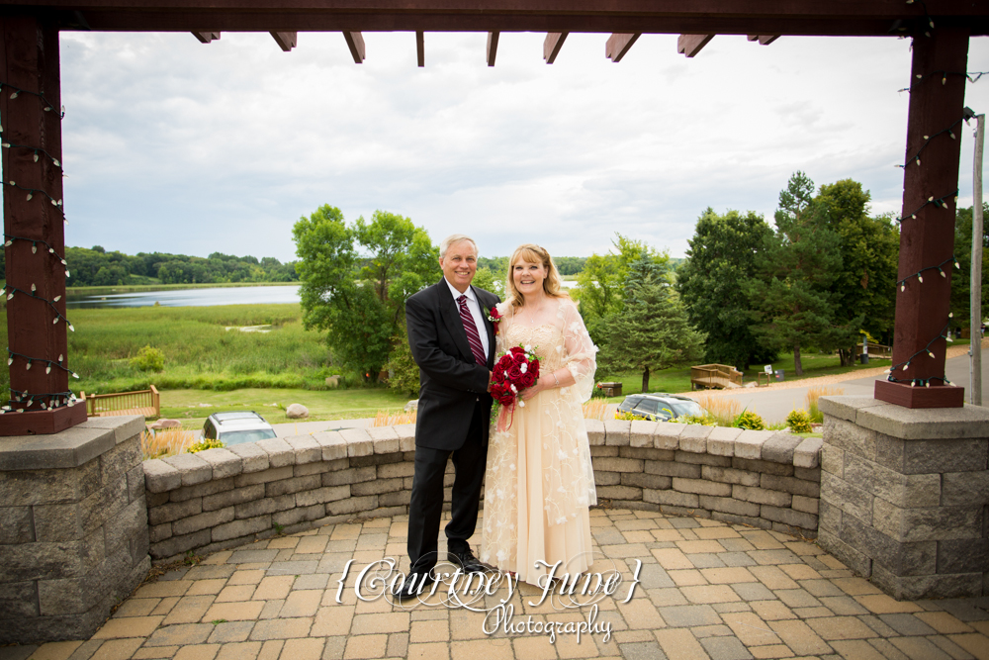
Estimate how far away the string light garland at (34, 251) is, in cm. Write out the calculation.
Edge pixels: (4, 234), (67, 264)
Real size ~ 36.2 cm
Size in pixels = sqrt((67 - 4)**2 + (264 - 234)**2) = 70 px
Focal length ~ 550 px
Distance from the camera = focal length * real size / size in pixels = 550 * 36.2 / 70 = 284.4 cm
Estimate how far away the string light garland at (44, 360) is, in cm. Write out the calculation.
Edge pixels: (9, 356), (74, 372)
Real size ~ 35.4 cm
Size in pixels = sqrt((74 - 9)**2 + (372 - 356)**2) = 67 px
Distance from the camera = focal length * real size / size in pixels = 550 * 35.4 / 67 = 290.6 cm
